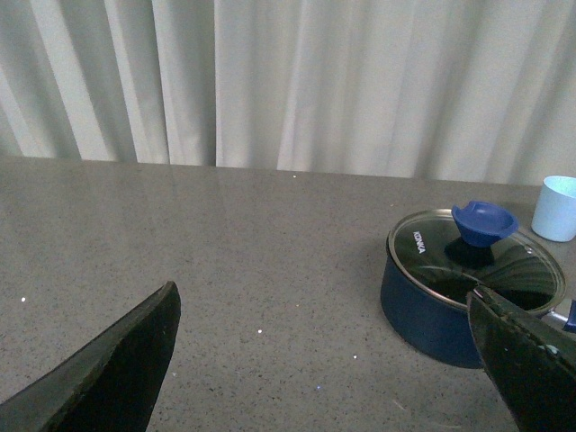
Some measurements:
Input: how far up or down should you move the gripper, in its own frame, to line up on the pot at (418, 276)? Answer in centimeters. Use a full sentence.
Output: For the arm to point straight at the pot at (418, 276), its up/down shift in the gripper's own frame is 14.6 centimeters down.
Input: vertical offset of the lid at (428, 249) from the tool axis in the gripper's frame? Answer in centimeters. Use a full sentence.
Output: The up/down offset of the lid at (428, 249) from the tool axis, in the gripper frame, is 14.3 centimeters down.
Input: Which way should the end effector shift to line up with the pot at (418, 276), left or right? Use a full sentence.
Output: To grasp the pot at (418, 276), the jaws have to slide right.
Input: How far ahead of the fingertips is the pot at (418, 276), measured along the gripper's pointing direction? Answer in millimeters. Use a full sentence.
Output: The fingertips would draw level with the pot at (418, 276) after a forward move of 190 millimeters.
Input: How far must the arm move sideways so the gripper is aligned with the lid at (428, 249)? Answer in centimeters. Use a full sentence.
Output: I need to move sideways to line up with the lid at (428, 249), and the move is 13.9 centimeters right.
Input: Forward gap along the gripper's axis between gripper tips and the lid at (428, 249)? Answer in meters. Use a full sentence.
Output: The approach-axis offset between the TCP and the lid at (428, 249) is 0.231 meters.
